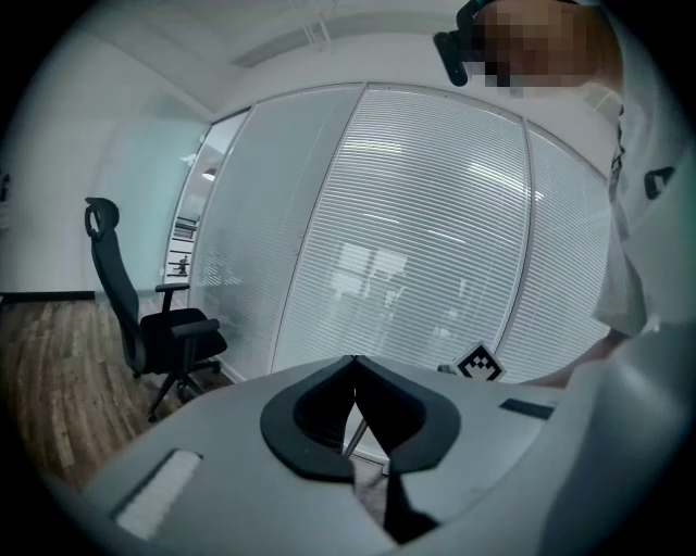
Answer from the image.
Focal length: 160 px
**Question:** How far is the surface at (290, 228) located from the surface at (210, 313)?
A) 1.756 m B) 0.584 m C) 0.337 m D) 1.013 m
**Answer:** D

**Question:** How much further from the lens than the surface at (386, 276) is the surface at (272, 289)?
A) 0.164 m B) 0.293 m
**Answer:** A

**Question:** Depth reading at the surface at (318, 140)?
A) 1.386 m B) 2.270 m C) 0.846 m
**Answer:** C

